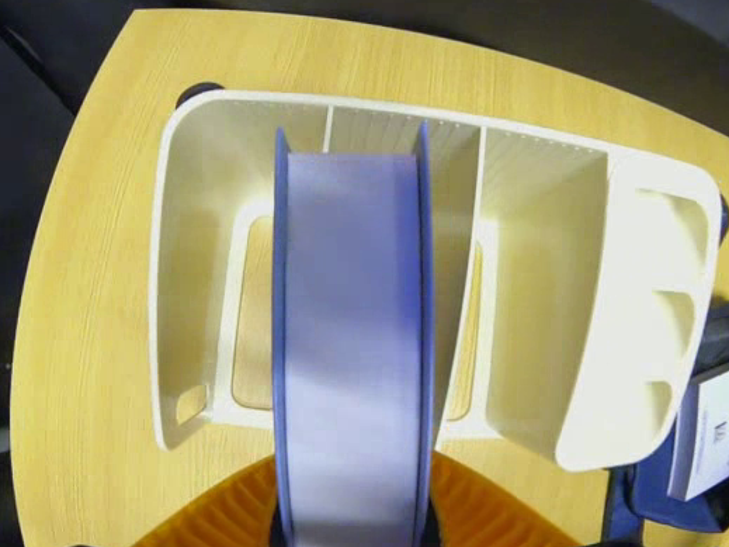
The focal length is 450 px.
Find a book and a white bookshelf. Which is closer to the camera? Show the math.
Book: pixel (353, 388), depth ≈ 10.7 cm
White bookshelf: pixel (556, 318), depth ≈ 28.4 cm
Comparison: 10.7 < 28.4
Closer: book
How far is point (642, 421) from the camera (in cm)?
25.3
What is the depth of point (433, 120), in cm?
21.5
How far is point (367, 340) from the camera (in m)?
0.108
